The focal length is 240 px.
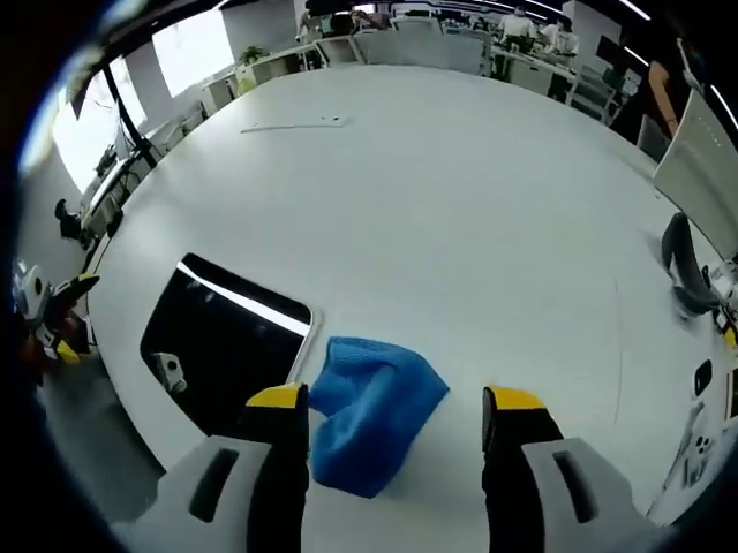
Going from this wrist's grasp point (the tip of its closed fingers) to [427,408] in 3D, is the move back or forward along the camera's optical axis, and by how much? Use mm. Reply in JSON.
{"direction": "forward", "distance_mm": 29}

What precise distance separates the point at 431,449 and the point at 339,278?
166mm

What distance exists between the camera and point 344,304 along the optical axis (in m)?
0.206

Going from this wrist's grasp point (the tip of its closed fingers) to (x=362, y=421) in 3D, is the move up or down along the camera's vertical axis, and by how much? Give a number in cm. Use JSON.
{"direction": "down", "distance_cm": 3.5}

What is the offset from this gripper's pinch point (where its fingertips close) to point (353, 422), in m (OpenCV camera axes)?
(-0.030, 0.037, 0.008)

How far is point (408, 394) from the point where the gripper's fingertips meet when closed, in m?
0.035

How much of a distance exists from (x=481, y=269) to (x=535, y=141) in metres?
0.360

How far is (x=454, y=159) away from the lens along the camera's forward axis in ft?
1.001

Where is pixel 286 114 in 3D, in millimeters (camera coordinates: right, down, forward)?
(-228, -393, 447)

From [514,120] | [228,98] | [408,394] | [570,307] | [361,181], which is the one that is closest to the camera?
[408,394]

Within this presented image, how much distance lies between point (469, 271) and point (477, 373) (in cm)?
9.4

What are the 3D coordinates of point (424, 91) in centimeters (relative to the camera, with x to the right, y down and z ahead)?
(10.9, -48.1, 47.6)

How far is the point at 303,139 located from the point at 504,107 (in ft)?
1.590

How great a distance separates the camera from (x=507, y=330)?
186 millimetres

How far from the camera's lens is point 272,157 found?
0.343 m

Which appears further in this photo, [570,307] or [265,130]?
[265,130]

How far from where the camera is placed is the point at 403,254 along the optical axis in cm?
22.8

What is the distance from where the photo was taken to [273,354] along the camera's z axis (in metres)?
0.180

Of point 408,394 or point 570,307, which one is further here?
point 570,307

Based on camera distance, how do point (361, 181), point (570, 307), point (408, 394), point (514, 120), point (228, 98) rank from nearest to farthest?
1. point (408, 394)
2. point (570, 307)
3. point (361, 181)
4. point (514, 120)
5. point (228, 98)

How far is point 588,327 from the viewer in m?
0.177

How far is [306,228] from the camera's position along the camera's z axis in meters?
0.252

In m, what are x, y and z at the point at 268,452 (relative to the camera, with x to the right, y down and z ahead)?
(-0.034, 0.051, 0.052)

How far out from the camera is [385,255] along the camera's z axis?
9.00 inches

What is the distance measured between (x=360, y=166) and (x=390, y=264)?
0.165 metres

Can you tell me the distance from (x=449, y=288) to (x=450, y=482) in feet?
0.543
